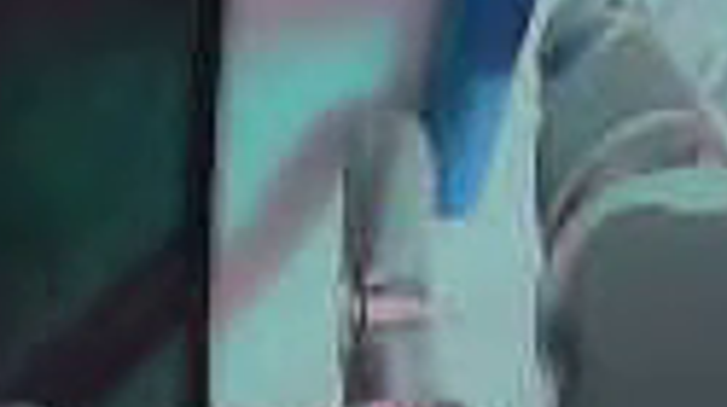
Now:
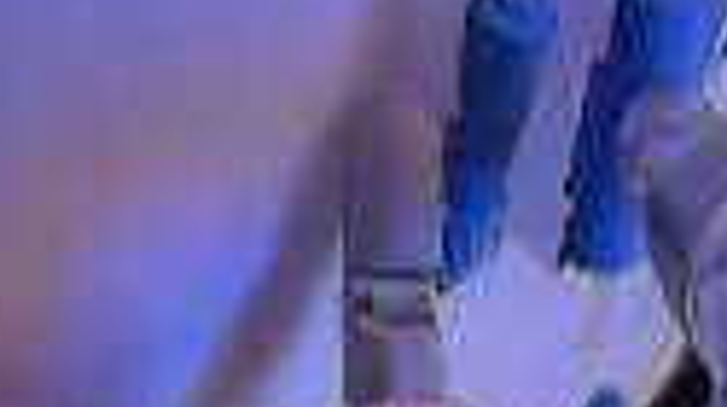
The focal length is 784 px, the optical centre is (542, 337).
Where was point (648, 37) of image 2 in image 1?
out of view
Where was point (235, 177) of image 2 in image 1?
out of view
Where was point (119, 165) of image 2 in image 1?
out of view
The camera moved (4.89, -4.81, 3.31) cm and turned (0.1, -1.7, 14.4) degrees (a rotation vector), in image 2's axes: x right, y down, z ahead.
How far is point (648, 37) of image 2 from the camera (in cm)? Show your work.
Same point in image 1: out of view, so can't triangulate
Estimated depth ≈ 13.9 cm
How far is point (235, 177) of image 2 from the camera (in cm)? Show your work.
Same point in image 1: out of view, so can't triangulate
Estimated depth ≈ 11.2 cm
